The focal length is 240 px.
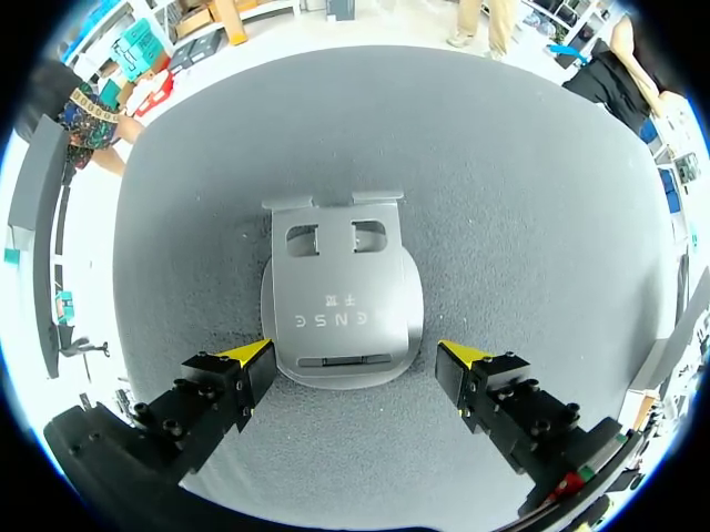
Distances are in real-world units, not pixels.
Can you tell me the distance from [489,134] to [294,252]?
15.4 centimetres

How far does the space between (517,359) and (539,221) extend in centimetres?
11.2

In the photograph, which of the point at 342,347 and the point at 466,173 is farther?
the point at 466,173

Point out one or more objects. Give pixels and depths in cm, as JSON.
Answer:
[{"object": "grey metal phone stand", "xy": [341, 305], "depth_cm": 9.8}]

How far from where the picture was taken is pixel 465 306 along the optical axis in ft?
0.389

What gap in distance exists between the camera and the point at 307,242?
0.351ft

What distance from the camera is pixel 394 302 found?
0.099 meters

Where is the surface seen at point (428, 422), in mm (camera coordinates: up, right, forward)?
(-97, 43, 111)

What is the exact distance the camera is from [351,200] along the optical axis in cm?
12.3

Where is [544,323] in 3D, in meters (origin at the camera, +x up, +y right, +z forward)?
(-0.043, 0.128, 0.118)

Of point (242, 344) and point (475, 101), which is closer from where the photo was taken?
point (242, 344)

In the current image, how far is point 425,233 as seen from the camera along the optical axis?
12.2 cm

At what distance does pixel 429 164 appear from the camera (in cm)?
12.7

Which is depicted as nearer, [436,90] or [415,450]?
[415,450]

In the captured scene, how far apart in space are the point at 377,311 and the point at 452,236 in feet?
0.201

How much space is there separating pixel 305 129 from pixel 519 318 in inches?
7.06

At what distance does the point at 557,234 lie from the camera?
0.411 ft

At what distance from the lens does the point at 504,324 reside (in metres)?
0.118
